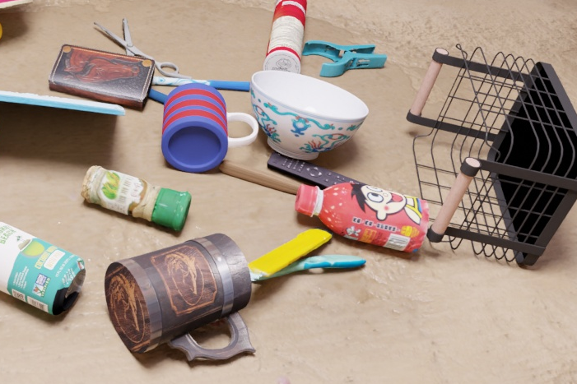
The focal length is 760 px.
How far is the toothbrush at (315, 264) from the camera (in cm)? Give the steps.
Opposite edges: (250, 274), (364, 258)
Real size across the line of sight ≈ 11.7 cm
Apparent size = √((364 − 250)² + (274 − 258)²) = 115 px
Depth = focal length × real size ÷ apparent size = 760 × 11.7 ÷ 115 = 77.3 cm
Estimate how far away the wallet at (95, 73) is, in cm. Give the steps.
Opposite edges: (54, 64), (151, 86)
Real size across the line of sight ≈ 12.5 cm
Apparent size = √((151 − 54)² + (86 − 64)²) = 99 px
Depth = focal length × real size ÷ apparent size = 760 × 12.5 ÷ 99 = 96.0 cm
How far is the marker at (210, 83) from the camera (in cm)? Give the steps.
Opposite edges: (152, 80), (250, 86)
Real size across the line of sight ≈ 13.0 cm
Apparent size = √((250 − 152)² + (86 − 80)²) = 98 px
Depth = focal length × real size ÷ apparent size = 760 × 13.0 ÷ 98 = 100.8 cm
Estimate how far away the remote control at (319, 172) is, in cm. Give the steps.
Opposite edges: (272, 152), (362, 183)
Real size across the line of sight ≈ 11.2 cm
Apparent size = √((362 − 272)² + (183 − 152)²) = 95 px
Depth = focal length × real size ÷ apparent size = 760 × 11.2 ÷ 95 = 89.6 cm
